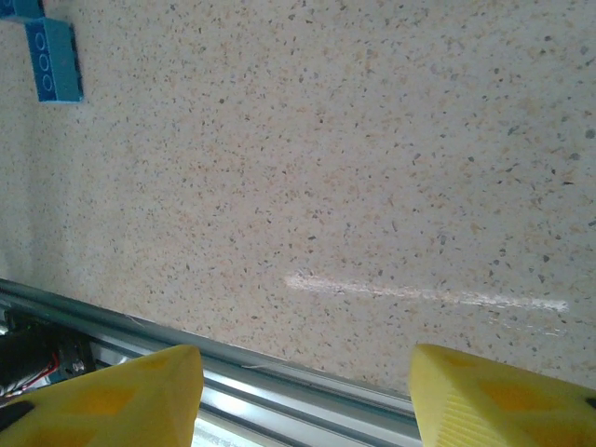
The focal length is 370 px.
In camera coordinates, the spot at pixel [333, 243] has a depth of 22.7 centimetres.
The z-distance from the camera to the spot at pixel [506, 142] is 16.8 centimetres.
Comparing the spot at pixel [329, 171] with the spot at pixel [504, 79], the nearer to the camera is the spot at pixel [504, 79].
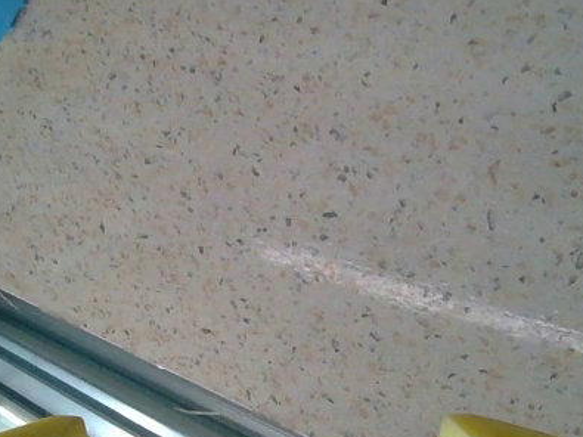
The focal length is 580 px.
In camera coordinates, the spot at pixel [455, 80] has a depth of 17.4 centimetres.
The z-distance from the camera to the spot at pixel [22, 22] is 27.0 centimetres.
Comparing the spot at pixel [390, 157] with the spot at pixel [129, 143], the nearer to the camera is the spot at pixel [390, 157].
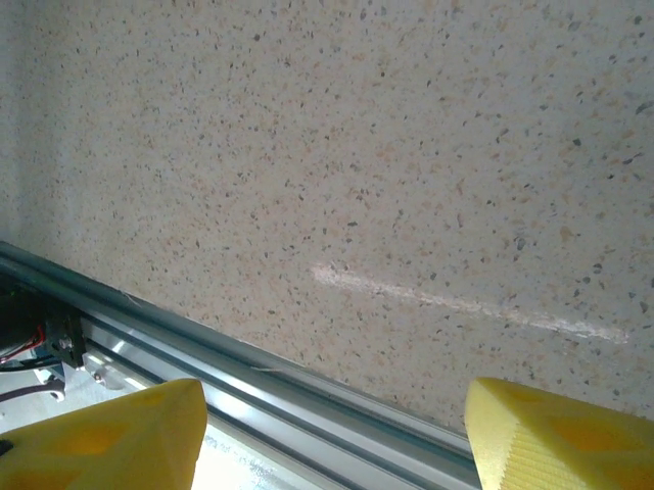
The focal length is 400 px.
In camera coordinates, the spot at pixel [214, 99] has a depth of 23.7 centimetres.
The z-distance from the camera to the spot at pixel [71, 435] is 6.8 centimetres.
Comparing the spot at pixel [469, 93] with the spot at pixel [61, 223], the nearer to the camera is the spot at pixel [469, 93].
